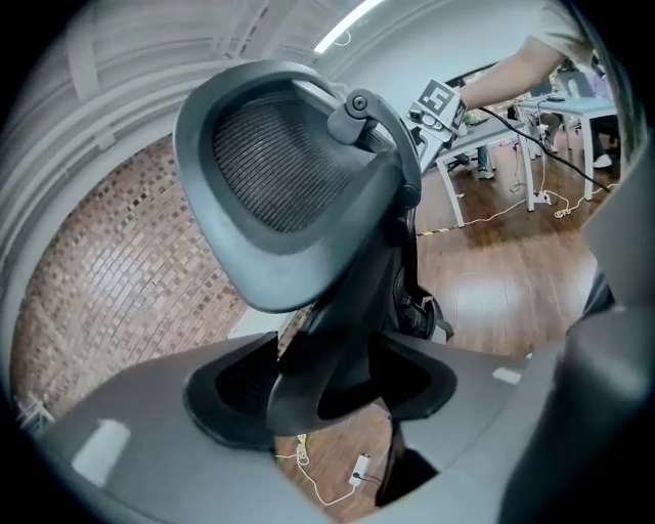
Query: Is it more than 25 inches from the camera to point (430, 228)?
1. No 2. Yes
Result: 2. Yes
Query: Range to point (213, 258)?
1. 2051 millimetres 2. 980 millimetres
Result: 2. 980 millimetres
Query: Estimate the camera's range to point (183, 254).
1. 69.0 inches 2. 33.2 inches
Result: 2. 33.2 inches
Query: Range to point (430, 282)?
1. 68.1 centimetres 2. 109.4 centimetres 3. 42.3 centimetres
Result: 2. 109.4 centimetres
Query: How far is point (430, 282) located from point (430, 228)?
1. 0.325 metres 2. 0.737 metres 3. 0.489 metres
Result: 2. 0.737 metres
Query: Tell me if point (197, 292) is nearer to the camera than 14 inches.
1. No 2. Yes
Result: 1. No
